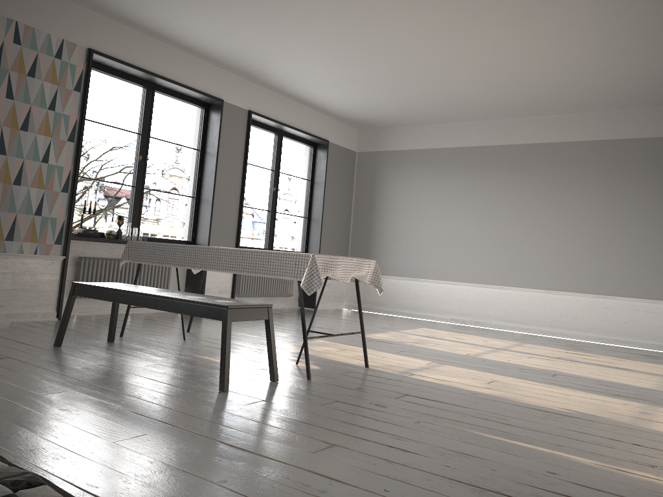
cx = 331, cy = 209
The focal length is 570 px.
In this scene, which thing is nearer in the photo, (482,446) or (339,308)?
(482,446)

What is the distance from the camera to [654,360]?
19.4ft

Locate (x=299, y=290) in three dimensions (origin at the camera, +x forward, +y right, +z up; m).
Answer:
(3.69, -0.21, -0.52)

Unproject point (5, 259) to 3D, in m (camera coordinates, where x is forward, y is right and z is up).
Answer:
(4.97, -2.83, -0.43)

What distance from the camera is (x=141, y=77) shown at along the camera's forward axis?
20.6ft

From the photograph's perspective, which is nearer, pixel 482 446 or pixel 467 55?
pixel 482 446

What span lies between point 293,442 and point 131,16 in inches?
187

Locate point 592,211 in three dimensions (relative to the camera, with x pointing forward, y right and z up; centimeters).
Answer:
(750, 341, -3)

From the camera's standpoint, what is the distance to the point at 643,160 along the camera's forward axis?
7.24 metres

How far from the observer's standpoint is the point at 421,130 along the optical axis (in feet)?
29.7

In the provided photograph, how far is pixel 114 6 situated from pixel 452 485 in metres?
5.16

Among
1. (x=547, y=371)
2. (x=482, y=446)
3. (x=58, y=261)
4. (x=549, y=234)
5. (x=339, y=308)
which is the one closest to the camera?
(x=482, y=446)

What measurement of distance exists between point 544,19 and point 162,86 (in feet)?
13.5

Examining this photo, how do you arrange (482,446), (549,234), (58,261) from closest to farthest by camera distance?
(482,446) < (58,261) < (549,234)

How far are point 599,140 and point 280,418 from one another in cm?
646

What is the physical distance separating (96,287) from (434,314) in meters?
5.72

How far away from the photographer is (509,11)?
492cm

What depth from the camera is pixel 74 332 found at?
15.5ft

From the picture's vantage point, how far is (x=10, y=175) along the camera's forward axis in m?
5.00

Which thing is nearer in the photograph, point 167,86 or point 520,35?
point 520,35

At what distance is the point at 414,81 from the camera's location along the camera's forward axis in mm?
6966

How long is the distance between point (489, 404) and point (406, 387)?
0.52 meters

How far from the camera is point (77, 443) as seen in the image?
6.97ft
